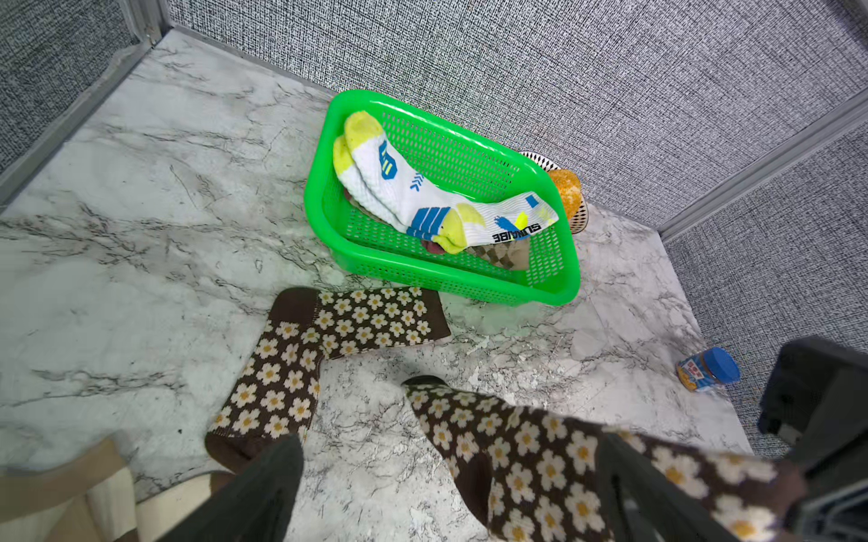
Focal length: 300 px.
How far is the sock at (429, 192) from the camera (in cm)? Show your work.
Physical size ≈ 26.9 cm
Edges: (351, 155), (522, 237)
Size in the image = sqrt((522 - 351)^2 + (237 - 155)^2) = 190 px
Distance from the camera = focal length * physical size / size in the image = 300 * 26.9 / 190 = 42.5 cm
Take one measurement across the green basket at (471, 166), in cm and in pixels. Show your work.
Physical size ≈ 37.1 cm
Edges: (311, 168), (572, 240)
Size in the image = sqrt((572 - 311)^2 + (240 - 168)^2) = 271 px
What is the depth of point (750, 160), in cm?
71.5
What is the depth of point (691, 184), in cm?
77.2
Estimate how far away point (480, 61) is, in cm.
55.2
